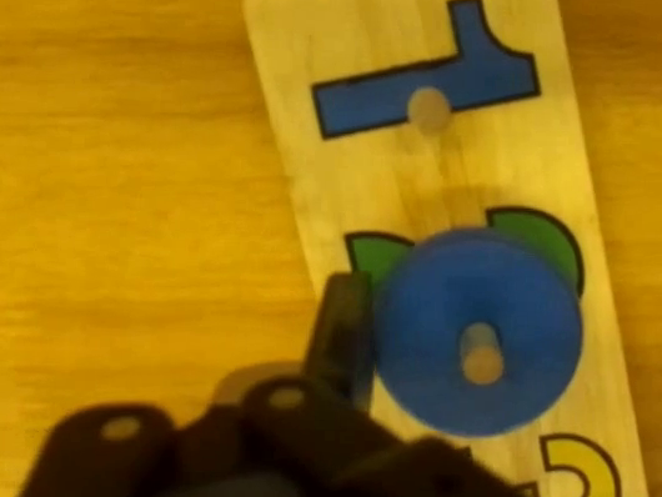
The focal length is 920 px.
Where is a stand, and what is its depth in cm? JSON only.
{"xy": [366, 184], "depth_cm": 17.4}
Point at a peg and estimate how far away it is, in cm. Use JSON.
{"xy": [481, 360], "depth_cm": 15.1}
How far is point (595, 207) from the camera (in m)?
0.18
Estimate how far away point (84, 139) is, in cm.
17.2
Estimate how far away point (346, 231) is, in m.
0.18
